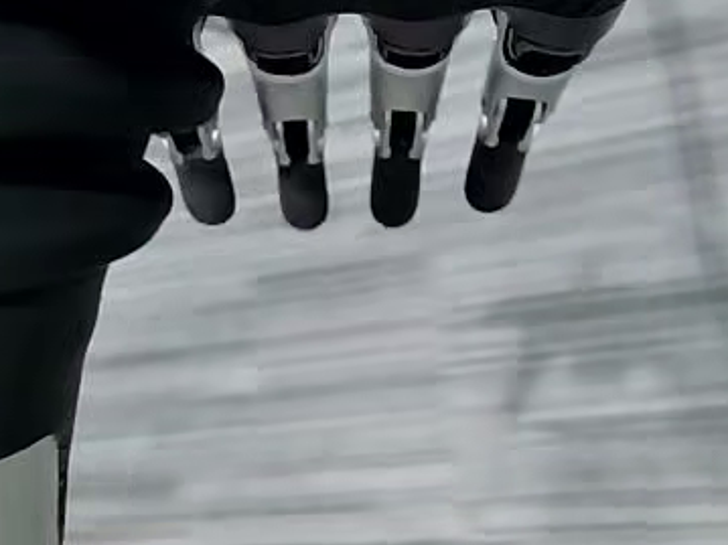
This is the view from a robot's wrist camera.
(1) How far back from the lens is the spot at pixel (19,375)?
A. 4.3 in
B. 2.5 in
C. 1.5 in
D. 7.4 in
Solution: B.
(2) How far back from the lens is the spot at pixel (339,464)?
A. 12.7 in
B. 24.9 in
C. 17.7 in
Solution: B.
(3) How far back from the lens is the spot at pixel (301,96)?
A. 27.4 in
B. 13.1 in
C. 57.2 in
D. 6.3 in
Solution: D.
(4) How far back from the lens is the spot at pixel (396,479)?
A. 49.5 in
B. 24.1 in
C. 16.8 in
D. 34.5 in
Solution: B.
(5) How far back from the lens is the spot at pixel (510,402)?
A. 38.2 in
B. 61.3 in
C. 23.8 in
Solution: C.
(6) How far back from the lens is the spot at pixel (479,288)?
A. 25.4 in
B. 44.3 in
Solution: A.
